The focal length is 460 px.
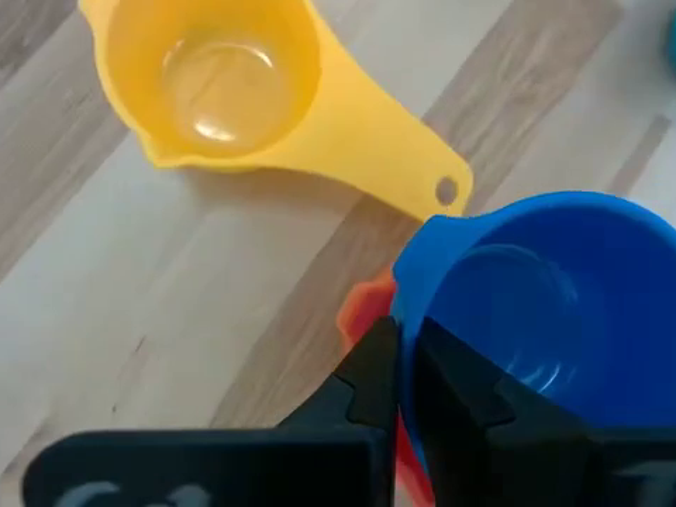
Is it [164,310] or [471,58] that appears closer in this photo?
[164,310]

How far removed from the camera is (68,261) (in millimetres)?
175

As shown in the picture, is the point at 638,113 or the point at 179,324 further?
the point at 638,113

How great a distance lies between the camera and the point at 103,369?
0.585 feet

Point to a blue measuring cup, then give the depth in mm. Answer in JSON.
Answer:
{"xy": [568, 310], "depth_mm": 134}

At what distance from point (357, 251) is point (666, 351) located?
11.7cm

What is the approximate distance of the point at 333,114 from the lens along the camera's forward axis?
0.152 meters

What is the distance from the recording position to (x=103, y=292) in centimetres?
17.7

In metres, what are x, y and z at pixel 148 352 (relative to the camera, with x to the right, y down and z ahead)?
(-0.074, 0.039, 0.182)

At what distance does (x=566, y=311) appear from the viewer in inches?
5.29

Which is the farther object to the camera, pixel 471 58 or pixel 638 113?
pixel 638 113

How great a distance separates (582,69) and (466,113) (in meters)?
0.069

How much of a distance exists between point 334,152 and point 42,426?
14.9 centimetres

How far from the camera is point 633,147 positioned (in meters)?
0.227

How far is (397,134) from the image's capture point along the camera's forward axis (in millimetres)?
161

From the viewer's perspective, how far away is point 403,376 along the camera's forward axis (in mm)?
89

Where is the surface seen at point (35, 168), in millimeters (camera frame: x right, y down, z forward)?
(-110, -31, 171)

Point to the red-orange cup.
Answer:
[364, 310]

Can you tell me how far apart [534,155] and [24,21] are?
0.707 feet
